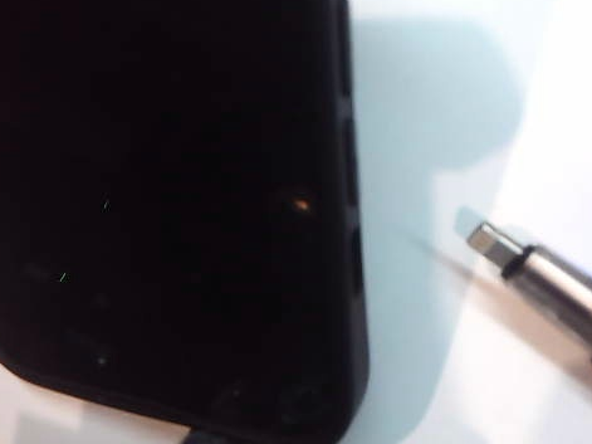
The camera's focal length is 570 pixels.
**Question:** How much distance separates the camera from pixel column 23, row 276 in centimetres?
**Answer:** Roughly 11.1 centimetres from the viewpoint.

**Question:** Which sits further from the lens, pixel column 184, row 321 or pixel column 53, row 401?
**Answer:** Pixel column 53, row 401 is the more distant one.

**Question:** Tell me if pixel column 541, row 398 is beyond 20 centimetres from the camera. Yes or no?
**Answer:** no

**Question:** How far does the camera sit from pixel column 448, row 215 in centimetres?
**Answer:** Somewhere near 10.1 centimetres.

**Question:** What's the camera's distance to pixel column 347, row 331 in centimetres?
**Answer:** Somewhere near 9.0 centimetres.

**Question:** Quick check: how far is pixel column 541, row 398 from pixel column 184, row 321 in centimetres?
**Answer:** I'd say 5.8 centimetres.

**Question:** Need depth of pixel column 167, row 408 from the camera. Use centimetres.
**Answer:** Roughly 10.4 centimetres from the viewpoint.

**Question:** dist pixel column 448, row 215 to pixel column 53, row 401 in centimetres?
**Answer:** ~8.9 centimetres

